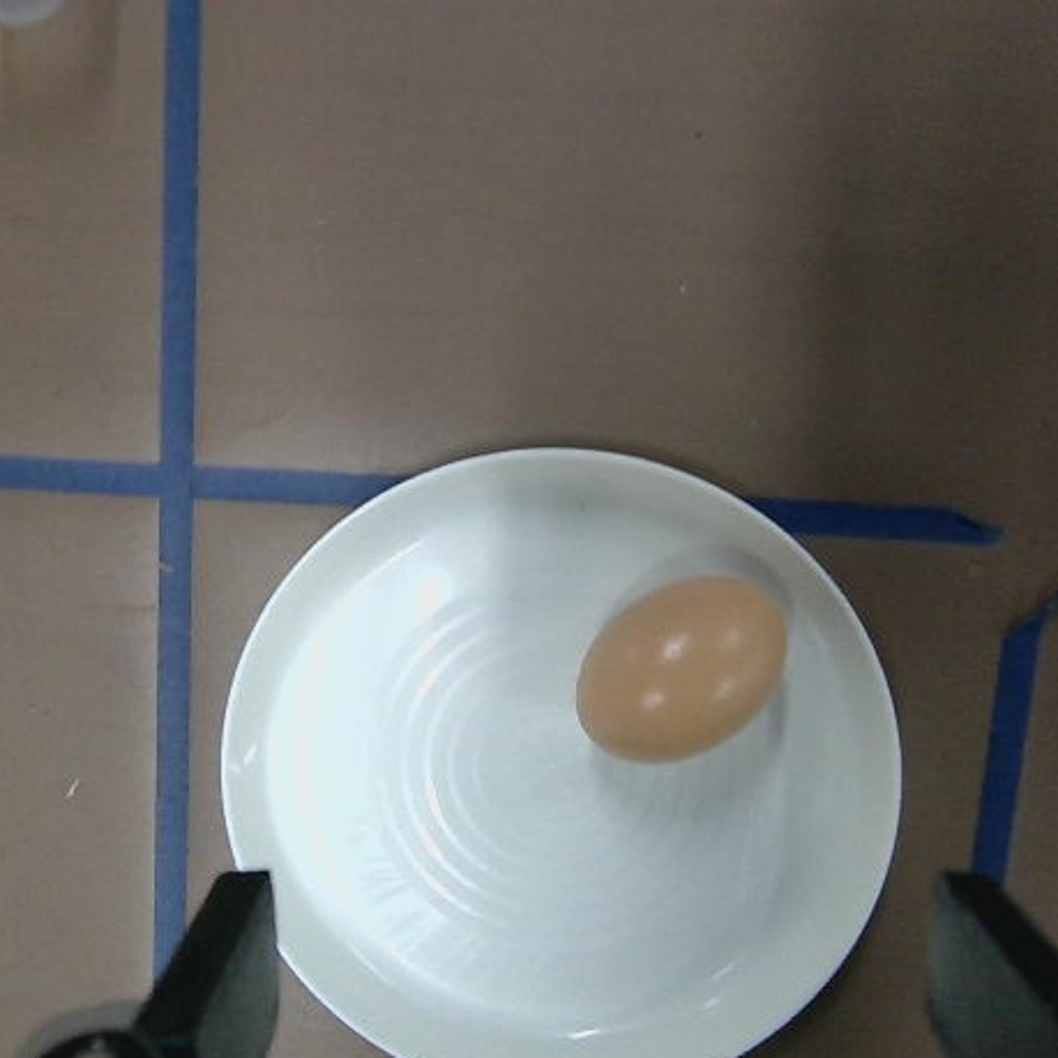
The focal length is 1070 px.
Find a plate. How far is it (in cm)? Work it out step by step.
Location: (367, 761)
Edge pixels: (222, 774), (900, 774)
Size in the image = 900 − 222 = 678 px
Physical size ≈ 18.6 cm
Distance = focal length × physical size / size in the image = 1070 × 18.6 / 678 = 29.4 cm
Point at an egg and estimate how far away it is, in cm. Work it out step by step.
Location: (683, 669)
Edge pixels: (581, 725), (782, 613)
Size in the image = √((782 − 581)² + (725 − 613)²) = 230 px
Physical size ≈ 6.2 cm
Distance = focal length × physical size / size in the image = 1070 × 6.2 / 230 = 28.8 cm
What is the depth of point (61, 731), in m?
0.315
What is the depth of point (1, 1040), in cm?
33.0
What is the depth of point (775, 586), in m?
0.285
